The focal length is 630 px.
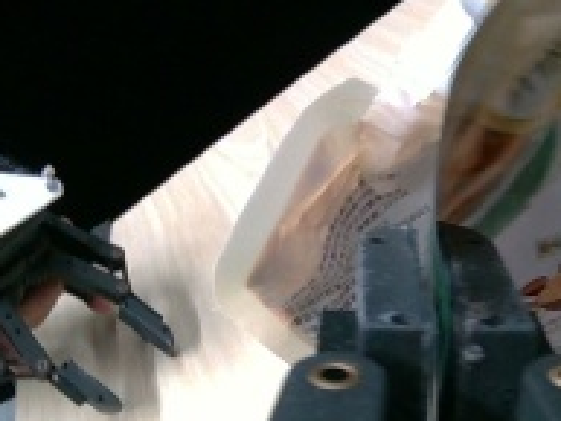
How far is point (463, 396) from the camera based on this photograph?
0.237 ft

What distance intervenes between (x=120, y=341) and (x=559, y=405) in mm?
411

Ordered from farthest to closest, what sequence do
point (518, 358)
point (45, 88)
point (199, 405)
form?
point (45, 88)
point (199, 405)
point (518, 358)

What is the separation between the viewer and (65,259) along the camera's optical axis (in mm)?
392

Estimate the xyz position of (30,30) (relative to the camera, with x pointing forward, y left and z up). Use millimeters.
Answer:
(996, 367, 268)

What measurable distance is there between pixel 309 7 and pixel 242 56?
13.9 cm

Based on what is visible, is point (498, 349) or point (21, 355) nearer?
point (498, 349)

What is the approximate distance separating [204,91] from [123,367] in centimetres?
74.6

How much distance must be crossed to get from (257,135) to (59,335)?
22.3 centimetres

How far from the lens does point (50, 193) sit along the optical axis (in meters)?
0.342

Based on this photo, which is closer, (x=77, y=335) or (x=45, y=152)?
(x=77, y=335)

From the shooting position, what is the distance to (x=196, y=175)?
21.96 inches

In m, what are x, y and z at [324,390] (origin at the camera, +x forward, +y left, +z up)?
(0.066, -0.005, -0.019)

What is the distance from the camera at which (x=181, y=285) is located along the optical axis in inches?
17.62

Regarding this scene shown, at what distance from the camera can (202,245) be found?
472mm

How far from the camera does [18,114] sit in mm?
1054

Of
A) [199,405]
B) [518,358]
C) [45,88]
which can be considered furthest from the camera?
[45,88]

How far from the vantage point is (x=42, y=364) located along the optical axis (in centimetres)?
36.1

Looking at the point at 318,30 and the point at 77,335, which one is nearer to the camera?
the point at 77,335

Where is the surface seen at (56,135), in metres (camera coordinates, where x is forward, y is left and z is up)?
(1.080, 0.358, 0.122)

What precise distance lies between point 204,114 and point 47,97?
245 millimetres

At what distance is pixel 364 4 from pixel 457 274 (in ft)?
3.516

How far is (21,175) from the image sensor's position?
0.338 metres
